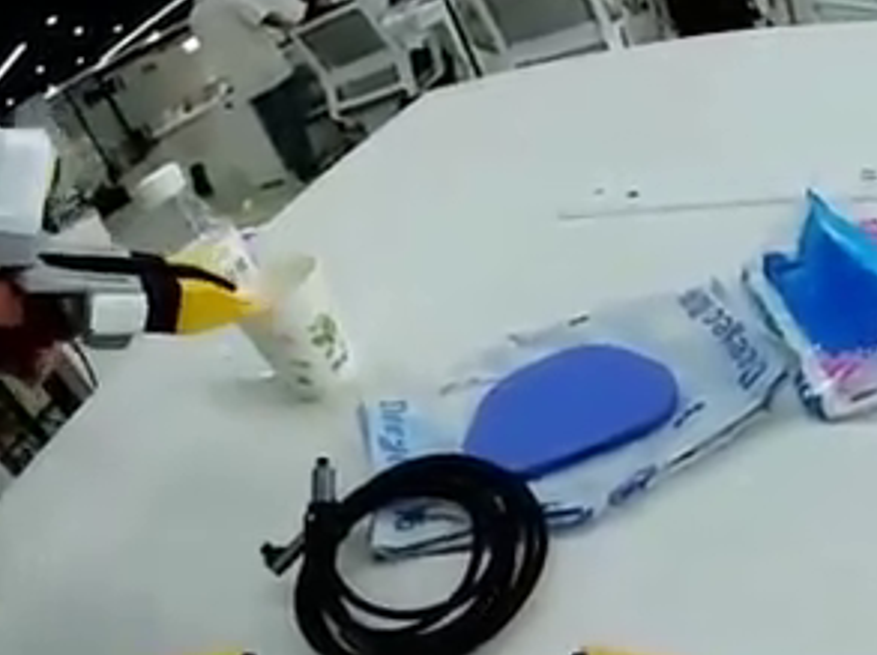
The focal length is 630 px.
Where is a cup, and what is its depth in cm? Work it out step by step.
Pixel: (294, 327)
Edge pixels: (267, 261), (318, 396)
Apparent span = sqrt((318 - 267)**2 + (396 - 261)**2) = 144 px
Actual span ~ 9.9 cm
Distance from the camera = focal length * actual span / apparent span = 630 * 9.9 / 144 = 43.3 cm
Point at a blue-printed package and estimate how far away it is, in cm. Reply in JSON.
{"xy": [866, 324], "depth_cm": 24.4}
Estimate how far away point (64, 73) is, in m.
4.711
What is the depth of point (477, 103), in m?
0.902
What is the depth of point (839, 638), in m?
0.170
